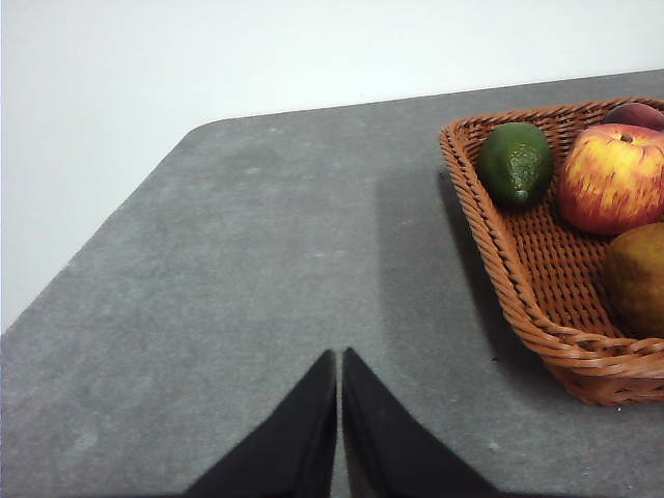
depth reading for the green avocado at [516, 162] ... 0.349 m
closest to lens, the yellowish fruit at [635, 278] or the spot at pixel [504, 163] ... the yellowish fruit at [635, 278]
which nearer the spot at pixel [540, 283] vs the wicker basket at [519, 270] ... the wicker basket at [519, 270]
the red-yellow apple at [612, 176] vs the spot at pixel [648, 258] nearer ... the spot at pixel [648, 258]
